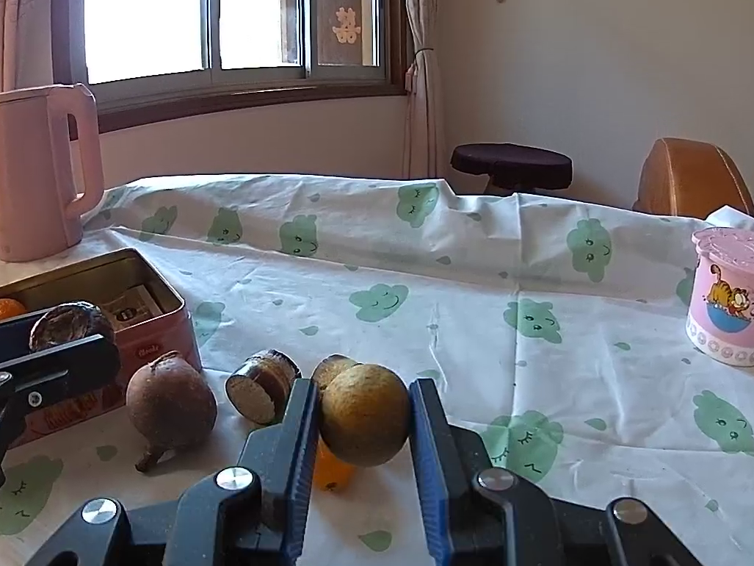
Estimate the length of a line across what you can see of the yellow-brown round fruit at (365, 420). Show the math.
Physical size ≈ 2.6 cm
Endpoints: (365, 364), (365, 466)
Size in the image = 466 − 364 = 102 px
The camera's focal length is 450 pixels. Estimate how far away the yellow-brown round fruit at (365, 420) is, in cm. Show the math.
Distance = focal length × physical size / size in the image = 450 × 2.6 / 102 = 11.5 cm
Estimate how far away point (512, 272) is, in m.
0.391
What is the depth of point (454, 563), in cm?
6.4
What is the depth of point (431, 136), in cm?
236.3
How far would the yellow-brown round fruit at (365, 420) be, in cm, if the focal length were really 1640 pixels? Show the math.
Distance = focal length × physical size / size in the image = 1640 × 2.6 / 102 = 41.8 cm
